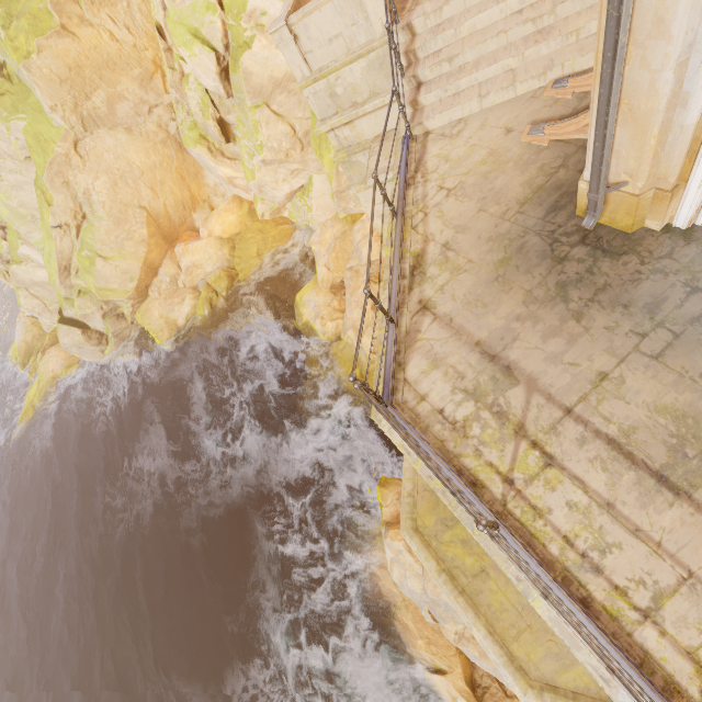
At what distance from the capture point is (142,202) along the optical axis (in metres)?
20.5

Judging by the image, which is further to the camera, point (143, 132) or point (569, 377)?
point (143, 132)

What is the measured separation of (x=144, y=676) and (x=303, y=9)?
2342 centimetres

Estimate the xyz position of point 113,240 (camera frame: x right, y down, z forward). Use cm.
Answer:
(-1401, -650, 2070)

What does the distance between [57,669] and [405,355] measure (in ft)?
80.6

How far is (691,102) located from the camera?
3109mm

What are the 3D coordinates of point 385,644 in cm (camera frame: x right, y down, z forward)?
(109, 927, 1109)

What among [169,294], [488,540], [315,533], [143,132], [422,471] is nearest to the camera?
[488,540]

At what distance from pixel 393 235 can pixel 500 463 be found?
13.6 feet

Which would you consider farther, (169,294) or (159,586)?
(169,294)

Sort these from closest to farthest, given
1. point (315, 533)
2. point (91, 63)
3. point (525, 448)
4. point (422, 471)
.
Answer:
1. point (525, 448)
2. point (422, 471)
3. point (315, 533)
4. point (91, 63)

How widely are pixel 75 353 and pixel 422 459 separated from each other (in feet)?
102

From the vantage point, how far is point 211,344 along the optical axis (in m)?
22.3

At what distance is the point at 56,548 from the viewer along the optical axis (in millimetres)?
20875

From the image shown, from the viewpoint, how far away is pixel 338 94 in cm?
862

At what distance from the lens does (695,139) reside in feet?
11.1

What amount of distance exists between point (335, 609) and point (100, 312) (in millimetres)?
22394

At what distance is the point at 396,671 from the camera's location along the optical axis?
1089cm

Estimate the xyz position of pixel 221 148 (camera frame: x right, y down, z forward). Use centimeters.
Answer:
(-713, -1110, 1925)

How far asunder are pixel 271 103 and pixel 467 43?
10915mm

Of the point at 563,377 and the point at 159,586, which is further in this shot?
the point at 159,586

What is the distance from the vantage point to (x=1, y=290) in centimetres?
5097

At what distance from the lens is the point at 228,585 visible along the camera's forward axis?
48.4 feet
